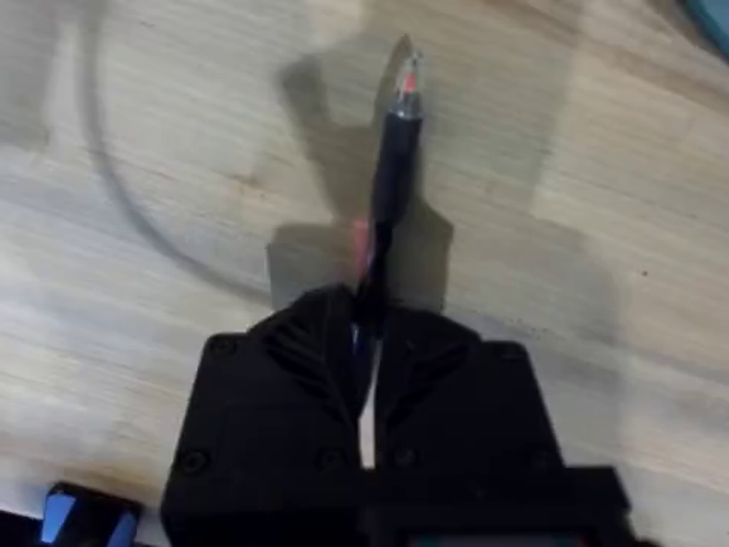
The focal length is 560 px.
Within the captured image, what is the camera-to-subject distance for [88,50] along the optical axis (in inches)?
6.28

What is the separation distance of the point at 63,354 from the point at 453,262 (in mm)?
164

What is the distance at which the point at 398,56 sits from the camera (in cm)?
15.7

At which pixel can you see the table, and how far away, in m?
[6, 304], 0.216 m

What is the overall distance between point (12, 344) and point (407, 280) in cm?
16.4

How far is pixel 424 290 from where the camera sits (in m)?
0.204

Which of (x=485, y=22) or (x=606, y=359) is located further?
(x=606, y=359)

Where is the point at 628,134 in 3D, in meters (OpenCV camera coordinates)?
(0.080, -0.042, 0.167)

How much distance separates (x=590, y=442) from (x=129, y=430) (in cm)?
20.9

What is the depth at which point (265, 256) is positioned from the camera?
198 millimetres

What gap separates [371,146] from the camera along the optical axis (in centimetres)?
17.3

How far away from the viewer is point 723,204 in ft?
0.589

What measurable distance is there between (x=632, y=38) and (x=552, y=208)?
0.055 meters

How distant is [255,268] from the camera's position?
201mm

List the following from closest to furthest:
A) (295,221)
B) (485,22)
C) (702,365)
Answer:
(485,22), (295,221), (702,365)

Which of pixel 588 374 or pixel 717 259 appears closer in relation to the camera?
pixel 717 259

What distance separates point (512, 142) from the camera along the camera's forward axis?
6.70 inches

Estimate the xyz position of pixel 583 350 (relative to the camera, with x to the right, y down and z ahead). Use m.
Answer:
(0.086, 0.030, 0.218)

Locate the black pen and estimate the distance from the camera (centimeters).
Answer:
(386, 181), 17.4 centimeters
